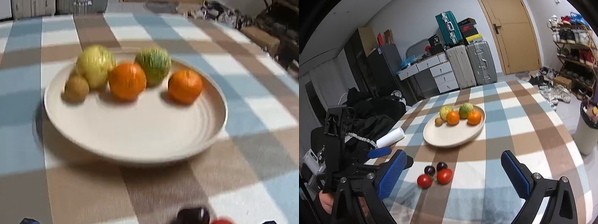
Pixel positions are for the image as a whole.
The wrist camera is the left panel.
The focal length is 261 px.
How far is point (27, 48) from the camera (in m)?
0.372
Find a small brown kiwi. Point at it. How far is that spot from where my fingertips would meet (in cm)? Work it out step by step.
Where the fingertips would meet: pixel (148, 214), depth ≈ 13.1 cm
Small brown kiwi: pixel (76, 88), depth ≈ 26.8 cm
Ahead = object depth − fingertip depth = 26.8 − 13.1 = 13.7 cm
Right of the fingertips ≈ -7.8 cm
Down from the fingertips ≈ -9.7 cm
Straight-line distance = √(ahead² + right² + down²) = √(13.7² + (-7.8)² + (-9.7)²) = 18.5 cm
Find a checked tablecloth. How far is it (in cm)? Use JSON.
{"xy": [88, 194], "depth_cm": 21.0}
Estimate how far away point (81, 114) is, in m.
0.271
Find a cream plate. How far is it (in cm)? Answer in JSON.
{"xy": [134, 134], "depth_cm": 26.1}
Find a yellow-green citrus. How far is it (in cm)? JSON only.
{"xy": [95, 66], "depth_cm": 27.5}
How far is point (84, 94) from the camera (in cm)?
27.3
